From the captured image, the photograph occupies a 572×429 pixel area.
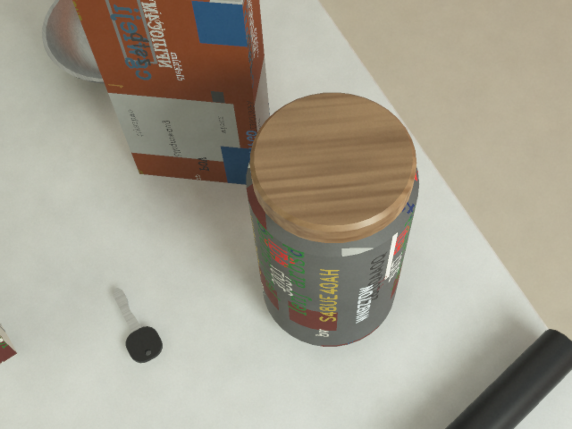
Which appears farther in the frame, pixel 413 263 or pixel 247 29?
pixel 413 263

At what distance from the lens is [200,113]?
444mm

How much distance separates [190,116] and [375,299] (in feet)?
0.508

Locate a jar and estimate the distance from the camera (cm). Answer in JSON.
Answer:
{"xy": [332, 214], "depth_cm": 32.8}

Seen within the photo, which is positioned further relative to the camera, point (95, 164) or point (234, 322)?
point (95, 164)

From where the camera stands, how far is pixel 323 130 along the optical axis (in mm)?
349

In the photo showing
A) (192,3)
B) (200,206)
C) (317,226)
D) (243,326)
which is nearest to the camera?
(317,226)

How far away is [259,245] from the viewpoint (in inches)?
14.91

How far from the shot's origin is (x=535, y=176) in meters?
1.459

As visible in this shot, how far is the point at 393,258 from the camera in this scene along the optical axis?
371 millimetres

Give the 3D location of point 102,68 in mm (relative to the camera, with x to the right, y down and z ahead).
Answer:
(-102, -82, 420)

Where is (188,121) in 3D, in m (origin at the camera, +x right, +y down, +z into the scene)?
(-0.059, -0.056, 0.453)

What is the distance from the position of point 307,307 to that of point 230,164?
0.131 meters

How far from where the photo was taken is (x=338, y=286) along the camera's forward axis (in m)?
0.369

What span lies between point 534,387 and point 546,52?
1.343 m

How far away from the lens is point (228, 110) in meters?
0.438

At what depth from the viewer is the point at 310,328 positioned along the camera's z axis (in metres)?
0.424

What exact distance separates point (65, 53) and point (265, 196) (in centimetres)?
29.4
